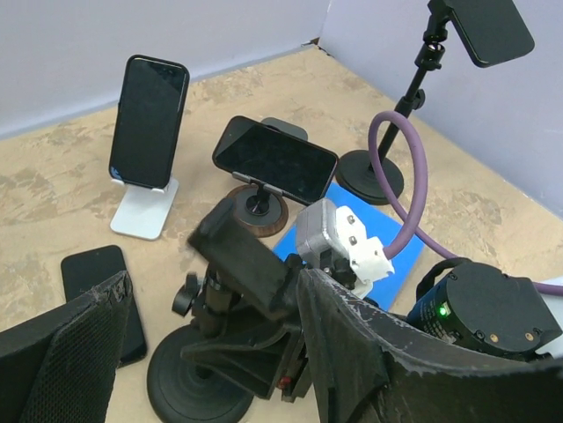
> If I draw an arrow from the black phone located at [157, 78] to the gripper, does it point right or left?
right
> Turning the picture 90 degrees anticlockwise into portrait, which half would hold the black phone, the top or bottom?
bottom
